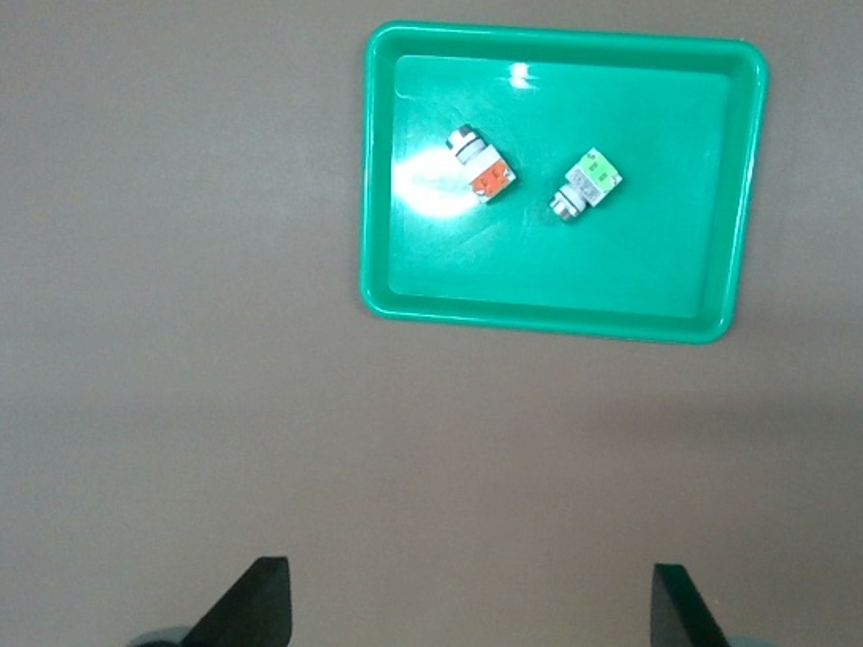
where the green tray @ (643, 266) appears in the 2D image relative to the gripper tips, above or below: Above.
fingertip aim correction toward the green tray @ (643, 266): Right 132 mm, up 119 mm.
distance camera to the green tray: 562 mm.
